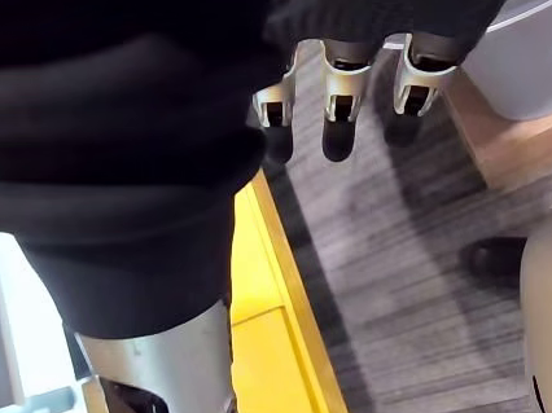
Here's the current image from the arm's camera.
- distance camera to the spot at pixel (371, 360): 622mm.
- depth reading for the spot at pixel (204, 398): 63mm.
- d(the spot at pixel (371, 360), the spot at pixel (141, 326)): 639mm.
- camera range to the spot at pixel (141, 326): 55mm.
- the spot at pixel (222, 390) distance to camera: 66mm.
